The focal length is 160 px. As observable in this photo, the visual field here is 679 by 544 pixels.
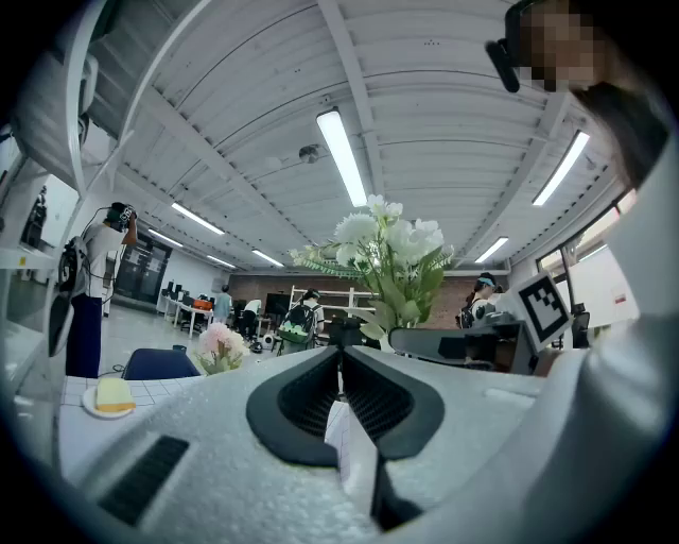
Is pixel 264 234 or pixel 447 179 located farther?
pixel 264 234

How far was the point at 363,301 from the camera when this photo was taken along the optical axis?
4359 millimetres

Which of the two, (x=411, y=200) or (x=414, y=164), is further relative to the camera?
(x=411, y=200)

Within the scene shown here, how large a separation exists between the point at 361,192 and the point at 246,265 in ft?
15.30

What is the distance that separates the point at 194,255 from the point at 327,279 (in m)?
4.23

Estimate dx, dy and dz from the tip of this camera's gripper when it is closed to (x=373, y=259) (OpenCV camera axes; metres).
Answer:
(0.039, -0.064, 0.102)

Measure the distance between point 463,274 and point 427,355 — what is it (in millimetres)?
5127

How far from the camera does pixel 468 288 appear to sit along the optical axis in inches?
151.80

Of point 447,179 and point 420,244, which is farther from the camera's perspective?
point 447,179

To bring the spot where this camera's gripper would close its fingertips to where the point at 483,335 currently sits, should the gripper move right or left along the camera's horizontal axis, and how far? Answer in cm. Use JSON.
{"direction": "right", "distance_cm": 12.0}

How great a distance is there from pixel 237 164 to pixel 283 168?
70.4 cm

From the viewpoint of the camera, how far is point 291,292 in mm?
4491

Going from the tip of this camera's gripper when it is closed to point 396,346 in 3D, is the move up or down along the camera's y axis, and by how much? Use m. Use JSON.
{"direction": "down", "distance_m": 0.031}

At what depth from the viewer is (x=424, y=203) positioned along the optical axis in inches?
88.15

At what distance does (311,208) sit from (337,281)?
7.652 ft

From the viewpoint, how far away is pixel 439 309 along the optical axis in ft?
12.91

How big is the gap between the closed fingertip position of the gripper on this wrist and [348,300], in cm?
436.0

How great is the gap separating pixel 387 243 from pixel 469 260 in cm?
501.3

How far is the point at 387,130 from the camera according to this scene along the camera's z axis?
1.30m

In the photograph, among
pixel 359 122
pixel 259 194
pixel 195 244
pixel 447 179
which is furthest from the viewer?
pixel 195 244

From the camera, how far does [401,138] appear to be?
1.36m

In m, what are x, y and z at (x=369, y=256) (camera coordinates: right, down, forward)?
(0.041, -0.015, 0.215)

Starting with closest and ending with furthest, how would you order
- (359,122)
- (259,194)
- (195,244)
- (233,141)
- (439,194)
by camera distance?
(359,122) → (233,141) → (439,194) → (259,194) → (195,244)

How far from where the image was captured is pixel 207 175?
1902 mm

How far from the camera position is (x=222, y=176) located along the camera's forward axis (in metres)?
1.75

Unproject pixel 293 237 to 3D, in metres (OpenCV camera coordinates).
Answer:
(-1.021, -0.667, 3.451)

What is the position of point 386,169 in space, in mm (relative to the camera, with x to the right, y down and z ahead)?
(596, -1233, 1789)
